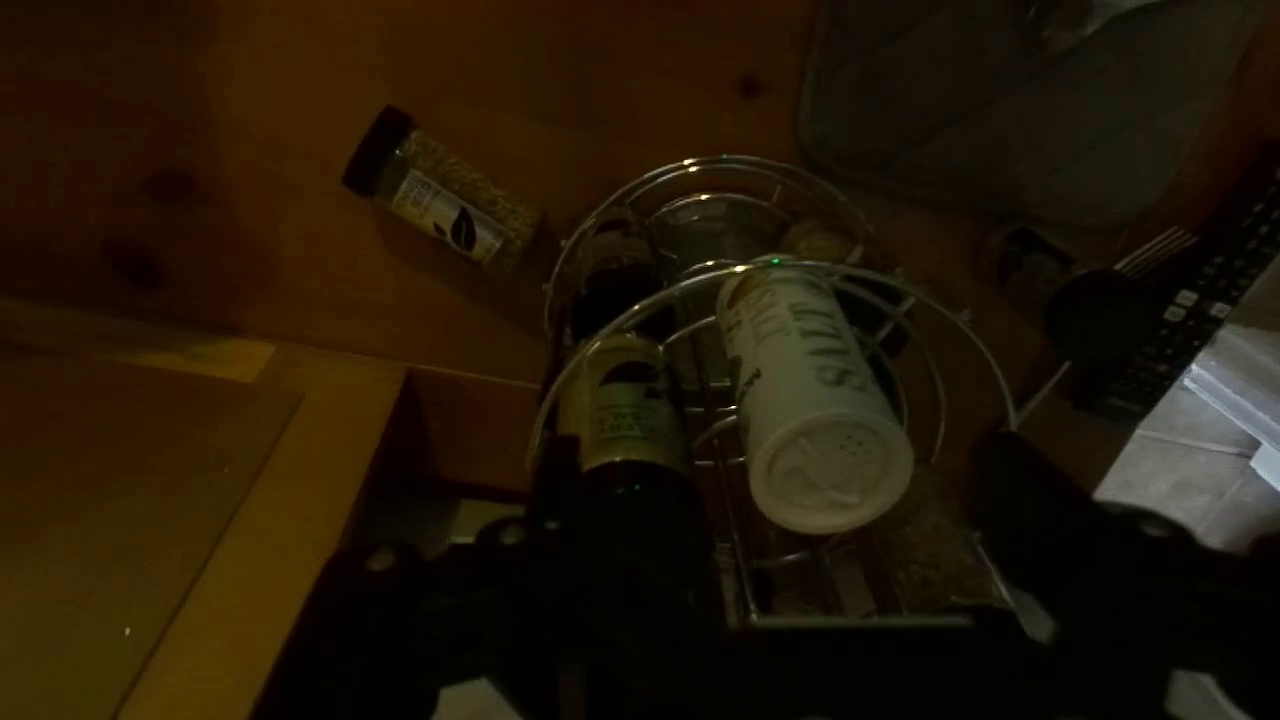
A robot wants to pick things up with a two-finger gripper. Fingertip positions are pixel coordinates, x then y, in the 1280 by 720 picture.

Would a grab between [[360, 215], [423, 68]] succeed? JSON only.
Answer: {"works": true}

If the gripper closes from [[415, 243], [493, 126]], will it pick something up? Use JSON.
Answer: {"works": true}

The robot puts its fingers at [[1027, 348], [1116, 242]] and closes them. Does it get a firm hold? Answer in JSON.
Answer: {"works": true}

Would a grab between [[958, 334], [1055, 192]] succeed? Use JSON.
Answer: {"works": false, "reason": "misses"}

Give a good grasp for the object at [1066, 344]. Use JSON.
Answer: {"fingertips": [[1019, 347], [1130, 246]]}

